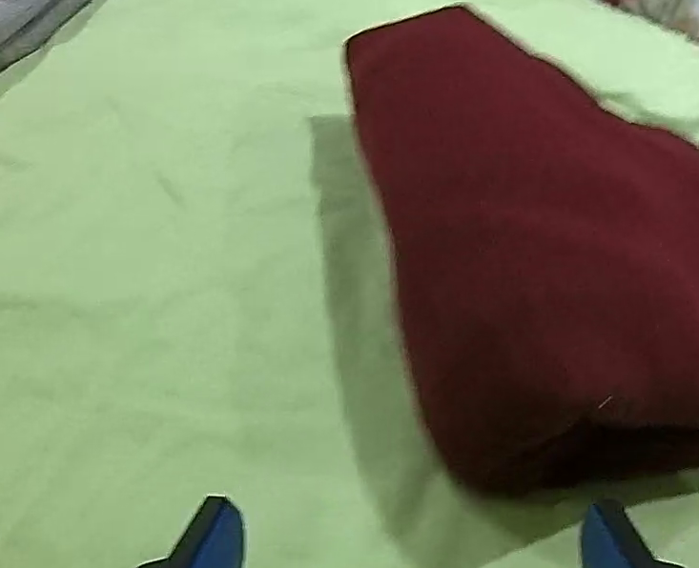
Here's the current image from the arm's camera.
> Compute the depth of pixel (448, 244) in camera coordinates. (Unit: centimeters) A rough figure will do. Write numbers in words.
nineteen centimetres
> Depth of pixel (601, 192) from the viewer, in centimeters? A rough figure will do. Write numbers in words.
twenty-two centimetres
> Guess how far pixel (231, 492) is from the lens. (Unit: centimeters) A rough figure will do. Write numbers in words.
nineteen centimetres
